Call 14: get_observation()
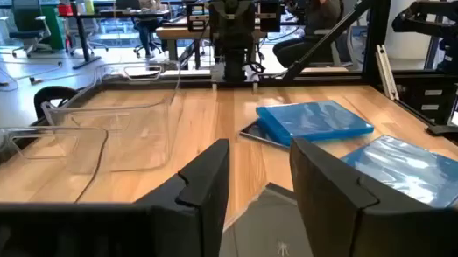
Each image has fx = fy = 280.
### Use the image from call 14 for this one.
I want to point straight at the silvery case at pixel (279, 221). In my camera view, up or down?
down

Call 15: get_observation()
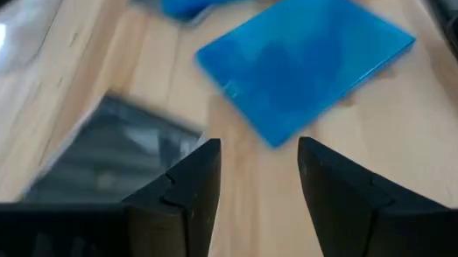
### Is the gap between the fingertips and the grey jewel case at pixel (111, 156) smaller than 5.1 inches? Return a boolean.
false

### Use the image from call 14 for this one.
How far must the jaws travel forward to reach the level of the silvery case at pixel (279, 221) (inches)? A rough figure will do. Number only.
6

